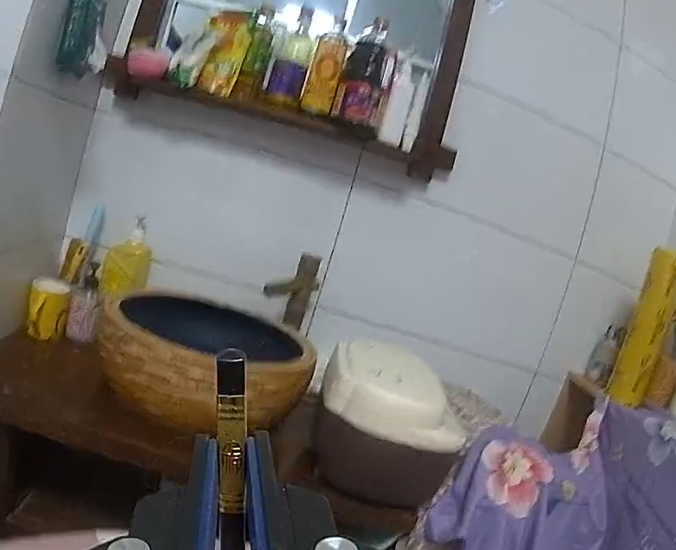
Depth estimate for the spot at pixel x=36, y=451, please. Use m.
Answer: Roughly 0.824 metres from the viewpoint.
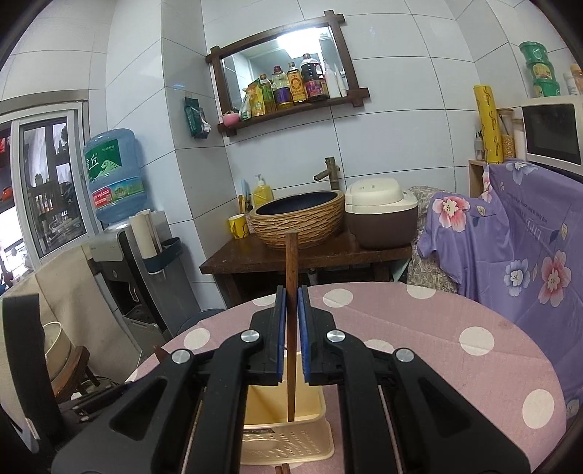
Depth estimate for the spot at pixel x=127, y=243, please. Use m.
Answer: Roughly 0.679 metres from the viewpoint.
